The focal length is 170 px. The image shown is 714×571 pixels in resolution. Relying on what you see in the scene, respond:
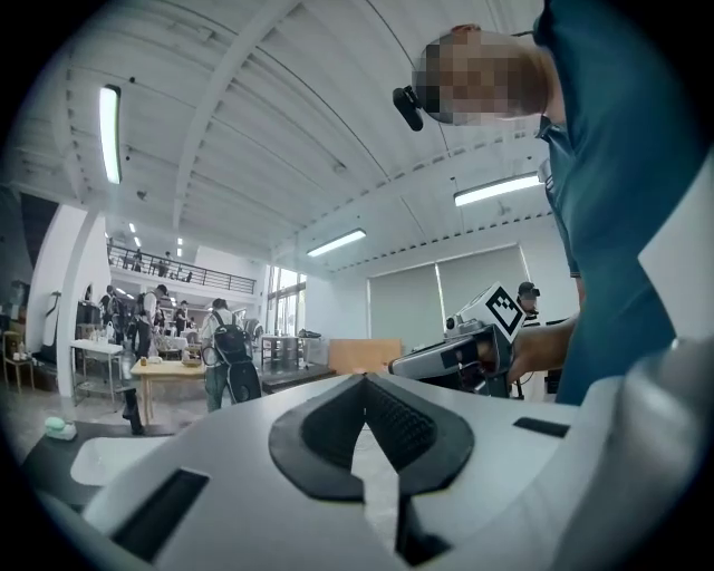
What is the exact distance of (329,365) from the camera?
4108 mm

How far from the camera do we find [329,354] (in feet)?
13.762

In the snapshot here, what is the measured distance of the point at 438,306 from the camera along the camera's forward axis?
3.258 meters

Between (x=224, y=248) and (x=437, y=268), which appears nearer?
(x=224, y=248)

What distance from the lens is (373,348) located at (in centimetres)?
358.2

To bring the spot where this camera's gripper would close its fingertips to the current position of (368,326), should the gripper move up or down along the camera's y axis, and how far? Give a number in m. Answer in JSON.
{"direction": "down", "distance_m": 0.833}

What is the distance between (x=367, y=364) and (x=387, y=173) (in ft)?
11.527

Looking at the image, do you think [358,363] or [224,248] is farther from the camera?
[358,363]

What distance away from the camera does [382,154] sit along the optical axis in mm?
1431

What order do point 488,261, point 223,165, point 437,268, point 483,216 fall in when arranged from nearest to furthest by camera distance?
point 223,165, point 483,216, point 488,261, point 437,268

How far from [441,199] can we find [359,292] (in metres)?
2.803

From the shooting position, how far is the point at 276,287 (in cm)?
591.5

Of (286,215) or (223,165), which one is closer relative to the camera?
(223,165)

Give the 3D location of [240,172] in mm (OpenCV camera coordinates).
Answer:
(-1337, -1310, 1423)

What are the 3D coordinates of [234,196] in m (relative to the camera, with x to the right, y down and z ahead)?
(-1.644, -1.217, 1.750)

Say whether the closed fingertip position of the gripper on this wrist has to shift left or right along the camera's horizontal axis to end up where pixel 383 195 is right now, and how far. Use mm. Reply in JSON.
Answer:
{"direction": "right", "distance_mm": 285}

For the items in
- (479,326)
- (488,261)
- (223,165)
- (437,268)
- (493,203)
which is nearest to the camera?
(479,326)

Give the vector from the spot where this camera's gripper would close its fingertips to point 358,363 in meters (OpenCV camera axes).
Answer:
(-0.043, 1.633, 3.557)

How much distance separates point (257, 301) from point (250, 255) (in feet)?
14.737

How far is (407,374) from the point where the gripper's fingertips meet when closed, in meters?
0.093

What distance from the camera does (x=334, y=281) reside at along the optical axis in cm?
474.1

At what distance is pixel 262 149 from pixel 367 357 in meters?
3.889

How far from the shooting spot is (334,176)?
1.691 metres

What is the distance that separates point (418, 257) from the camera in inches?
137.21

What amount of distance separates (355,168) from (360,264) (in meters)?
2.782

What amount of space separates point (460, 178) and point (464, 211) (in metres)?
0.747

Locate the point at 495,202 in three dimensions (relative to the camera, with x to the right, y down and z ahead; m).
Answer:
(2.043, -1.313, 1.969)
